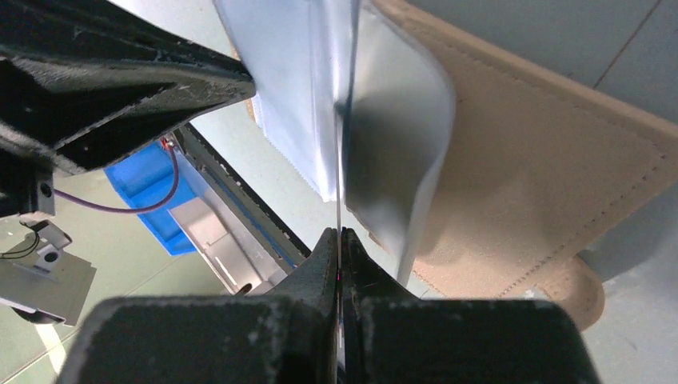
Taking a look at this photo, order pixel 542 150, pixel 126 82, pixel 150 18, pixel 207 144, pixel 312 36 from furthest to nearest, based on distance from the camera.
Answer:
pixel 207 144 > pixel 150 18 > pixel 126 82 > pixel 312 36 > pixel 542 150

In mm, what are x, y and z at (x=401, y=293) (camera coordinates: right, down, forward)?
(14, 23, 80)

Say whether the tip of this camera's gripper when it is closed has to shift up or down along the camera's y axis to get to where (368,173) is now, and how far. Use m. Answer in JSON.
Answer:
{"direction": "up", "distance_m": 0.025}

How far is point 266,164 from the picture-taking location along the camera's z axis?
241 mm

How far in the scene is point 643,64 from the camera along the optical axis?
54mm

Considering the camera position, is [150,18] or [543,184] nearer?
[543,184]

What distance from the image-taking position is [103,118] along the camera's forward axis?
12.9cm

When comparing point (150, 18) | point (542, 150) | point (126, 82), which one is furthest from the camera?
point (150, 18)

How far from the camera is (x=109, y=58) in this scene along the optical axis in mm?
109

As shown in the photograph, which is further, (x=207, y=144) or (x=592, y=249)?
(x=207, y=144)

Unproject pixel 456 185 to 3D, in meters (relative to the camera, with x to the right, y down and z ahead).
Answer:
(0.032, -0.002, 0.097)

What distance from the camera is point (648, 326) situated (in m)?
0.082

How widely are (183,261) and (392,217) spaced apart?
180.0cm

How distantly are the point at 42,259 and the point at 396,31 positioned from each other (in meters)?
1.034

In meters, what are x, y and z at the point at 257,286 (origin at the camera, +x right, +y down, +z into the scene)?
(-0.164, 0.178, 0.663)

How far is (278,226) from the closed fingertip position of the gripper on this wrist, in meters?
0.186

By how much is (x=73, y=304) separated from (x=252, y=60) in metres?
0.863

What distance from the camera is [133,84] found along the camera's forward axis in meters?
0.126

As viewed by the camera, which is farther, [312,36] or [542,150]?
[312,36]

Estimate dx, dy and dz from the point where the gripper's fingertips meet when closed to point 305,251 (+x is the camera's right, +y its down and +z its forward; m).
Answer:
(-0.031, 0.034, 0.154)

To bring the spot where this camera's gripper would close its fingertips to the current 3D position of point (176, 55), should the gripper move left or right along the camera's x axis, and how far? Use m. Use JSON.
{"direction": "left", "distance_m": 0.061}

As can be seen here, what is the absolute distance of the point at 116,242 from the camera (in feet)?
4.722

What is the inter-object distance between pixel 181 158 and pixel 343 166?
477 mm

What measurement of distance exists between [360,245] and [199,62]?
0.094 m

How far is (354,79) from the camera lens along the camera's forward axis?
4.03 inches

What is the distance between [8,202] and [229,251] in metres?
0.533

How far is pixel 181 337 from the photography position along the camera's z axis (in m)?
0.032
